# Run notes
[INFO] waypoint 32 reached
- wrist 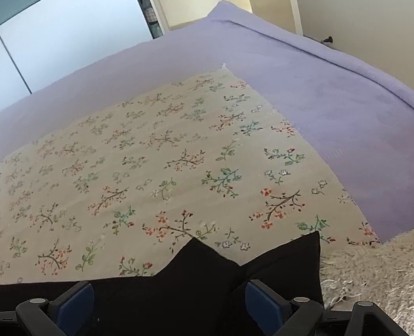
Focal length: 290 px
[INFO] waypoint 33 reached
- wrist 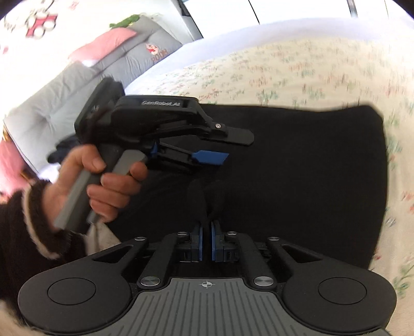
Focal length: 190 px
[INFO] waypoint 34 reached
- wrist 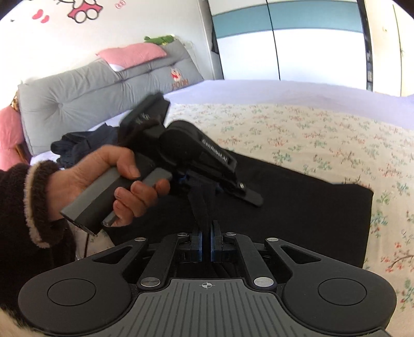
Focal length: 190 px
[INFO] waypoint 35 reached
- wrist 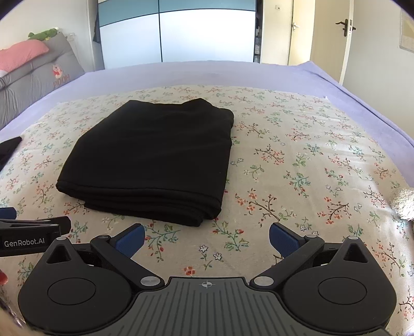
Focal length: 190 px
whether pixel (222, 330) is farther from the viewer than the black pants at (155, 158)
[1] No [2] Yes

[1]

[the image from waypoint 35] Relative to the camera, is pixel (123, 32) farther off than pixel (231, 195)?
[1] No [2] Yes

[2]

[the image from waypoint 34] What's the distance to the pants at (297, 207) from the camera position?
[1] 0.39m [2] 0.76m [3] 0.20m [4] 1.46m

[3]

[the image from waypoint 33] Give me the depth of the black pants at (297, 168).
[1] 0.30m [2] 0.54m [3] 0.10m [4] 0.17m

[4]

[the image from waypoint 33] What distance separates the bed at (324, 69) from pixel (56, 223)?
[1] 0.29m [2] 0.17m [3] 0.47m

[3]

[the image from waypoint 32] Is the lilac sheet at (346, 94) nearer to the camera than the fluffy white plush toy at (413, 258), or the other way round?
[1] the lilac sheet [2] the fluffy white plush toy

[2]

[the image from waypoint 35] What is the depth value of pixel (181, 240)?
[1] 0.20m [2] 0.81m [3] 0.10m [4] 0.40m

[1]

